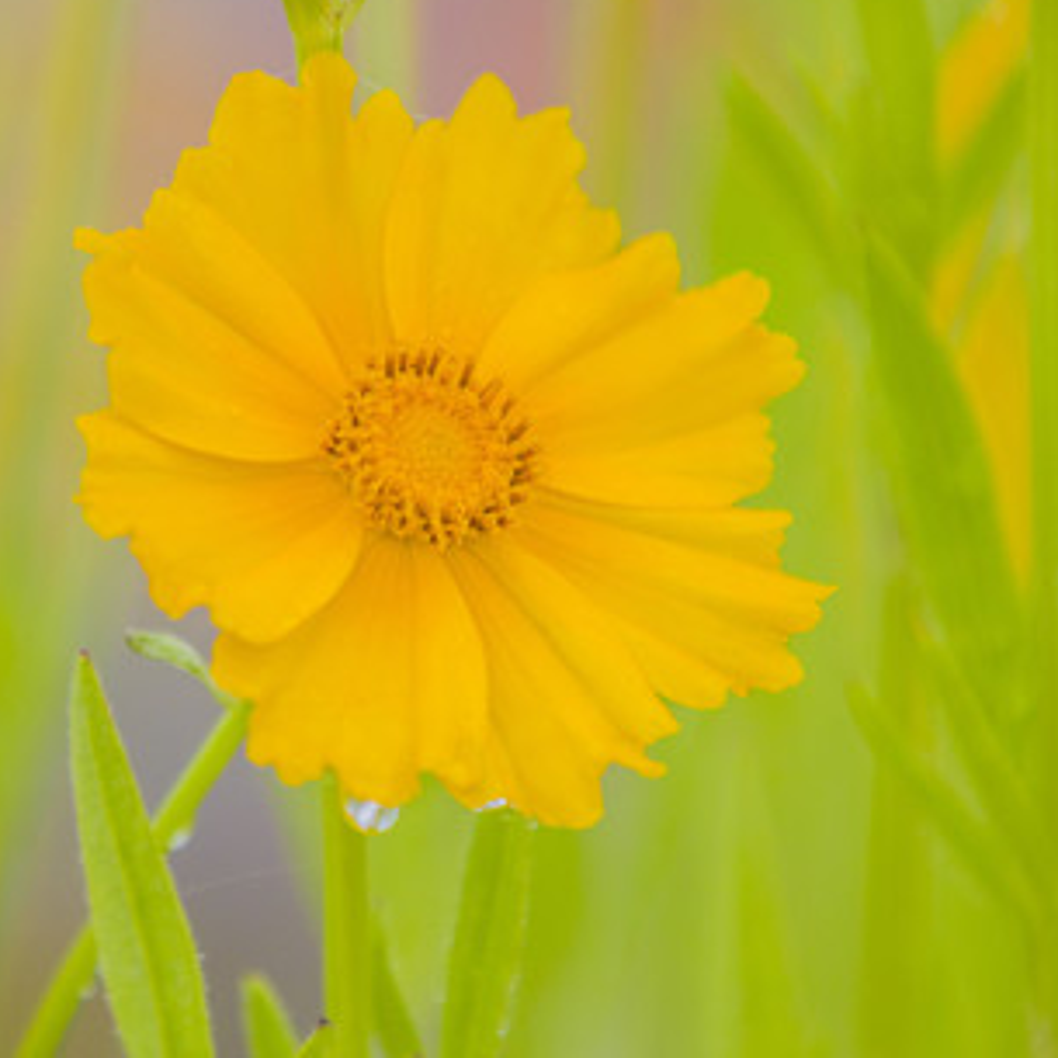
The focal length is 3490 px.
[request] How much farther into the scene does the green stem at x=1049, y=282 lie than the flower petal at x=685, y=591 (centimeters)? No need to be exact.
[reply] I'd say 4 centimeters.
[request] Range to the flower disc (centimeters)? No need to be exact.
[reply] About 23 centimeters.
[request] Is it the case that the point at x=692, y=331 is closer to the camera than the point at x=1045, y=865? (yes/no)
[reply] yes
[request] Checking: how far is the green stem at x=1049, y=282 from the flower disc at x=435, y=445 (centimeters)? No need to be exact.
[reply] It comes to 6 centimeters.
[request] In this photo, does the point at x=449, y=143 lie less than 9 centimeters from the point the shot was taken from? (yes/no)
[reply] no
[request] From where this photo was taken, how far away is the point at x=345, y=511 (centimeters)? No need to be exact.
[reply] Estimated at 23 centimeters.
